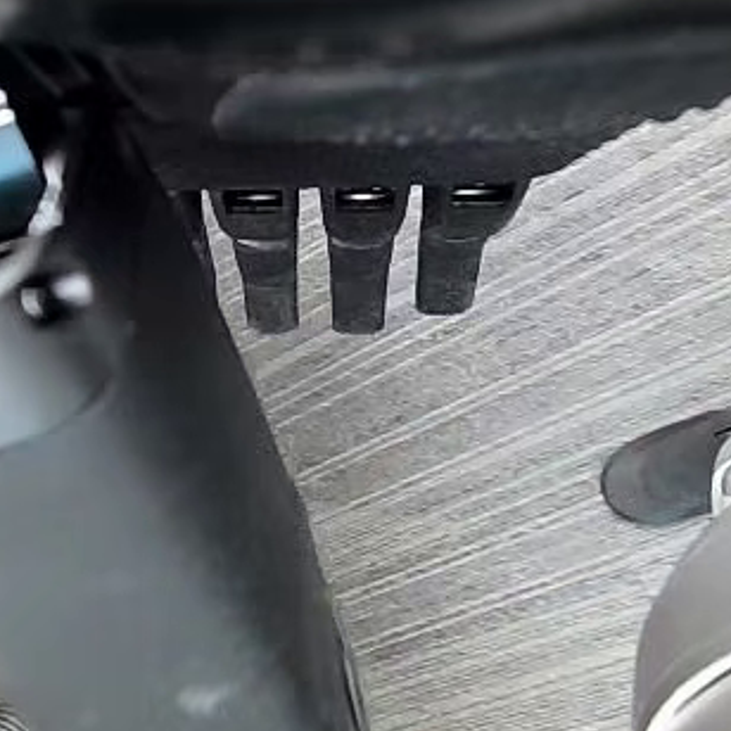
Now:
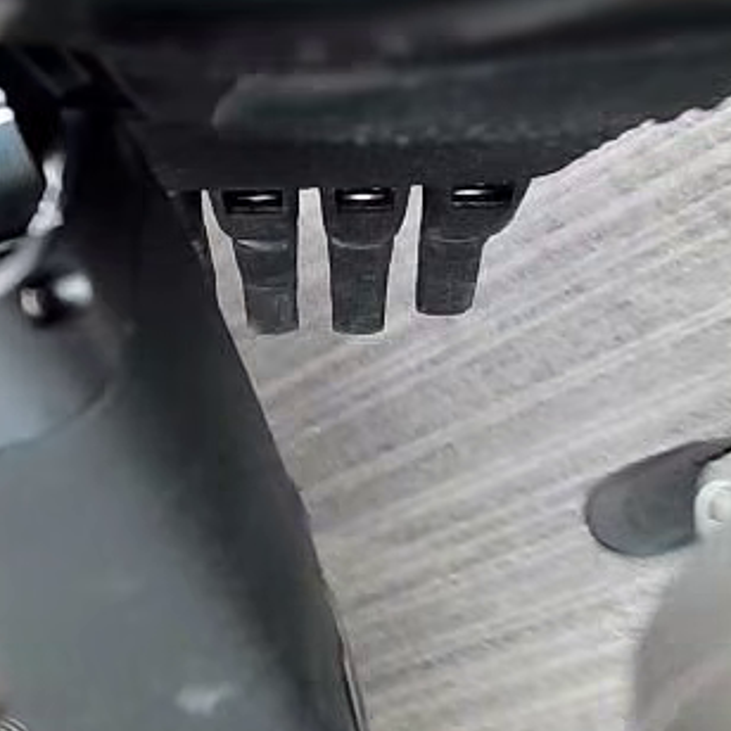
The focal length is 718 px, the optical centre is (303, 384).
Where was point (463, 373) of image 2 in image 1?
[477, 344]
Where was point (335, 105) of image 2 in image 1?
on the gripper
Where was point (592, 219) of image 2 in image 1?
[609, 183]
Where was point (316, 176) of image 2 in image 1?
on the gripper
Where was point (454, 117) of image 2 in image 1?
on the gripper
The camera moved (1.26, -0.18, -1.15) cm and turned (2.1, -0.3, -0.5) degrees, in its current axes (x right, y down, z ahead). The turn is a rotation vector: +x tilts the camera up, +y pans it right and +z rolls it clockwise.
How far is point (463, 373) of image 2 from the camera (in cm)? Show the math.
In image 1: (477, 344)
Lens distortion: small
Without the rotation = (477, 344) rotated by (-2.1, 0.3, 0.5) degrees = (481, 372)
Disparity in x = 481 - 463 = 18 px
Pixels from centre = 481 - 303 = 178 px
Depth = (focal length * move right - pixels from centre * move ahead) / disparity = (718 * 1.26 - 178 * (-1.15)) / 18 = (904.68 - (-204.7)) / 18 = 1109.38 / 18 = 61.6 cm
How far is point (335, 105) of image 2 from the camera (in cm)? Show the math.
In image 1: it moves with the camera, so can't triangulate
Depth ≈ 5.5 cm
